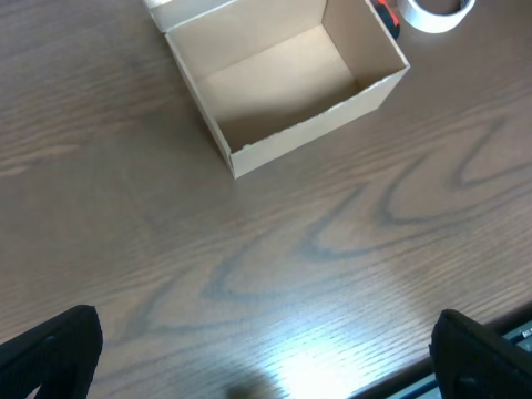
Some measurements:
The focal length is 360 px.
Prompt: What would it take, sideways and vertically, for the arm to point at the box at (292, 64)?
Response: 3.4 cm to the right, 2.7 cm up.

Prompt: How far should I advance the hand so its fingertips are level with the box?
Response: Approximately 39.7 cm.

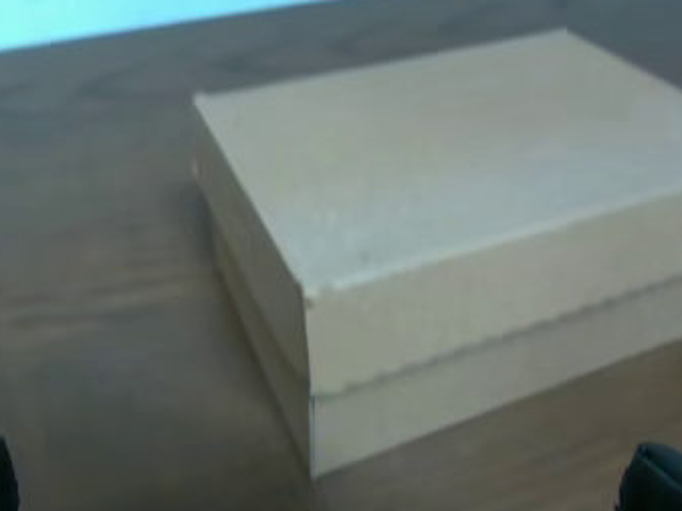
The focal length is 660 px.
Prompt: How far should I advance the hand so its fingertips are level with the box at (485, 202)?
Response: Approximately 13.6 cm.

